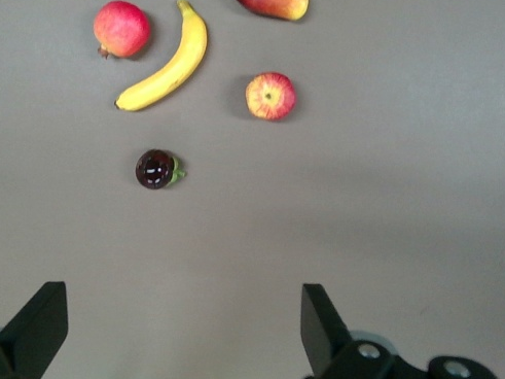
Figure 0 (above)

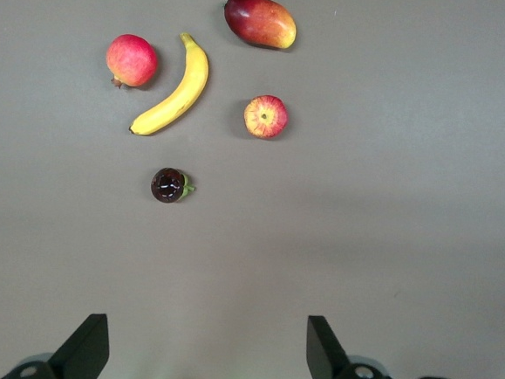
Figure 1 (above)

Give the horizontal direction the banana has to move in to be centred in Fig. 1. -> Right.
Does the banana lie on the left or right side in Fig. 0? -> Left.
